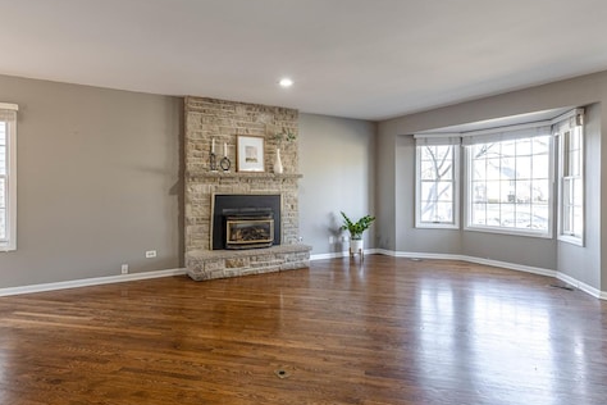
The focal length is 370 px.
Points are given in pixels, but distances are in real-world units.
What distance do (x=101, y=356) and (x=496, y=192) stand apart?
598 centimetres

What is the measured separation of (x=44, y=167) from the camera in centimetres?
435

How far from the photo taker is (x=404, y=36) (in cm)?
323

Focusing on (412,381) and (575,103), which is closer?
(412,381)

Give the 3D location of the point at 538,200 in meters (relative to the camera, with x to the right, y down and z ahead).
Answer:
(3.48, -0.04, 5.66)

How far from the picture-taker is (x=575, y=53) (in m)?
3.70

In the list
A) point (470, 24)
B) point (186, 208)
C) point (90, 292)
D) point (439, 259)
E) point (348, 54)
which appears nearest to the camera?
point (470, 24)

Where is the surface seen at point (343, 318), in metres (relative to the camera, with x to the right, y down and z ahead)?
(0.38, 1.12, 3.62)

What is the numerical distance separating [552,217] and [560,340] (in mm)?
2834

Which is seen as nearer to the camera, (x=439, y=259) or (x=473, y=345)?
(x=473, y=345)

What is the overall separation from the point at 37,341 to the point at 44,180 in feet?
7.46

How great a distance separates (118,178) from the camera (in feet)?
15.8

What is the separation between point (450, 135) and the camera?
6604 mm

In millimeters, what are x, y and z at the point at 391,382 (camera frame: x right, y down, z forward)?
(556, 1150, 2422)

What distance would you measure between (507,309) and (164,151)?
464 cm

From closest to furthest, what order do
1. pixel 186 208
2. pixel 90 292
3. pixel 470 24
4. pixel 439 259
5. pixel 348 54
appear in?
pixel 470 24 → pixel 348 54 → pixel 90 292 → pixel 186 208 → pixel 439 259

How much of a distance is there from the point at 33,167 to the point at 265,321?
3.40 meters

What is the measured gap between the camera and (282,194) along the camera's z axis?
20.0 feet

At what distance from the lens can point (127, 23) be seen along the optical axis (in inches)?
113

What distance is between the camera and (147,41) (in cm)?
324

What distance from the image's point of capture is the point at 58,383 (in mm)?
2285

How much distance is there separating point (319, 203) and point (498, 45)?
380 centimetres

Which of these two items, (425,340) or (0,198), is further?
(0,198)
